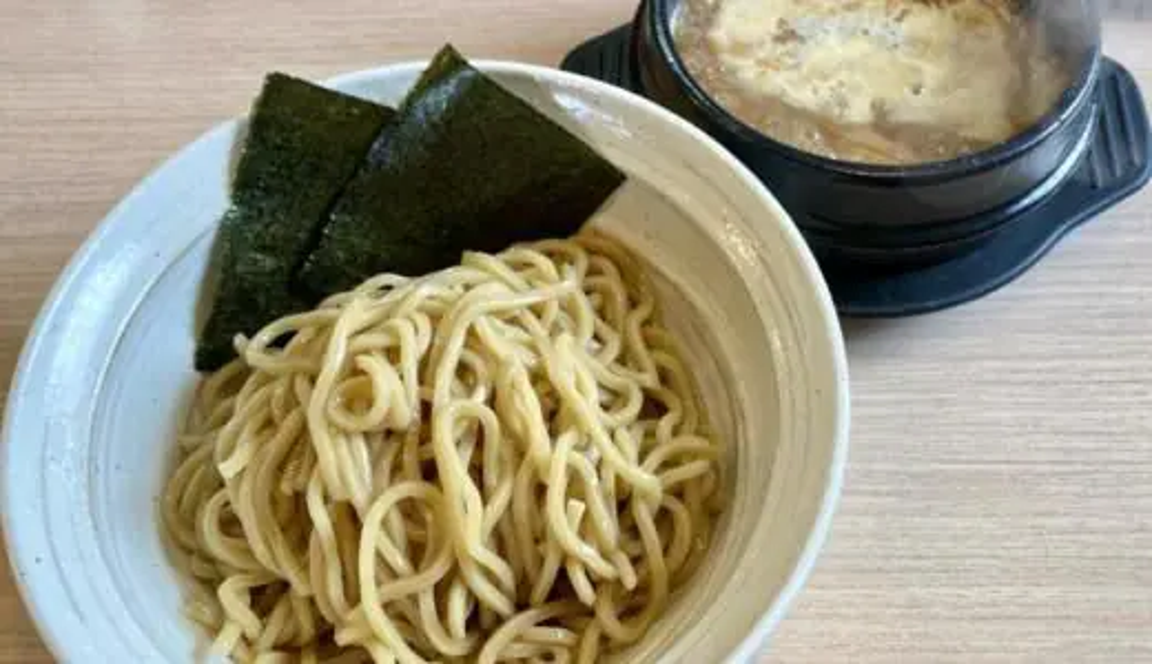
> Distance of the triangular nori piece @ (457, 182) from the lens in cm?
56.8
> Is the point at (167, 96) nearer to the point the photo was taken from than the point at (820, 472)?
No
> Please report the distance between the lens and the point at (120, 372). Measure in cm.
53.1
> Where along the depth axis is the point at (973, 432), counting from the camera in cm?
57.8
